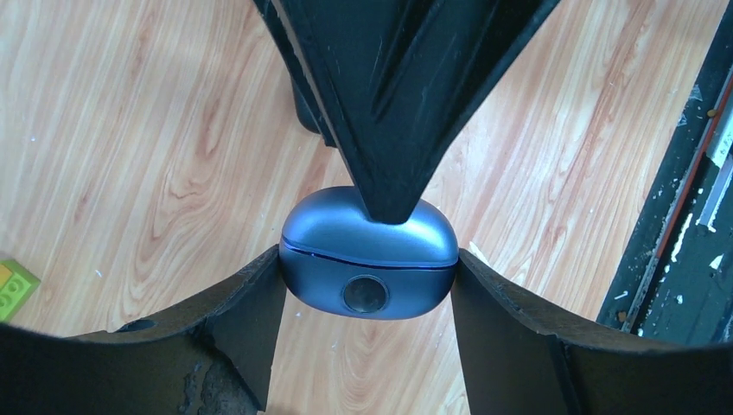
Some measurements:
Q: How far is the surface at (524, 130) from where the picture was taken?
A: 31.0 centimeters
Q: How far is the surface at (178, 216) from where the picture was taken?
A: 31.5 centimeters
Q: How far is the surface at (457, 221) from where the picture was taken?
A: 31.3 centimeters
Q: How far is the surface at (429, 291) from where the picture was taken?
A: 12.7 centimeters
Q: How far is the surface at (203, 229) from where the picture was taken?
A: 31.5 centimeters
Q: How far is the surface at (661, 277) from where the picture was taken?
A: 31.5 centimeters
